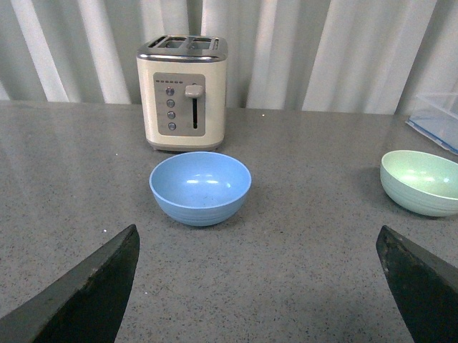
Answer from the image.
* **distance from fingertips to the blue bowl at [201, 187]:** 34.4 centimeters
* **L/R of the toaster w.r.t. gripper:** Left
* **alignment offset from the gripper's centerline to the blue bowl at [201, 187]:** 5.1 centimeters to the left / 16.7 centimeters down
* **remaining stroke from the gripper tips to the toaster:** 39.5 centimeters
